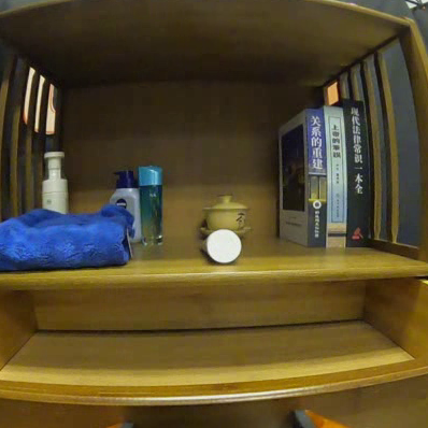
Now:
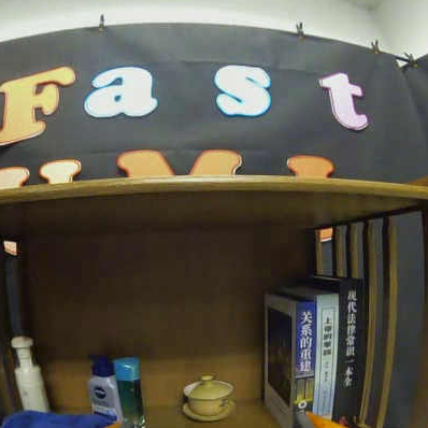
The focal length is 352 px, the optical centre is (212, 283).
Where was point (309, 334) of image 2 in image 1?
[318, 135]
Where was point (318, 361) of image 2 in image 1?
[329, 162]
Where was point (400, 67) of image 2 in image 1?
[410, 8]
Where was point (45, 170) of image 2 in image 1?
hidden
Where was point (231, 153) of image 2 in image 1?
hidden
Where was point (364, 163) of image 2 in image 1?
hidden
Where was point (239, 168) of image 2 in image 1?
hidden
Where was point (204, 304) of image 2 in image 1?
[224, 140]
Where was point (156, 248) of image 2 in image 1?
[182, 94]
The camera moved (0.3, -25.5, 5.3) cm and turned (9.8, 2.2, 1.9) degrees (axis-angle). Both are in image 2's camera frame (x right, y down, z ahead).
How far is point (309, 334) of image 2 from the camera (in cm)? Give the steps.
In image 1: (318, 135)
Lens distortion: too large to triangulate
Depth by eye ≈ 46.4 cm
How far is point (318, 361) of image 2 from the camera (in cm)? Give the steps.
In image 1: (329, 162)
Lens distortion: too large to triangulate
Depth by eye ≈ 46.7 cm
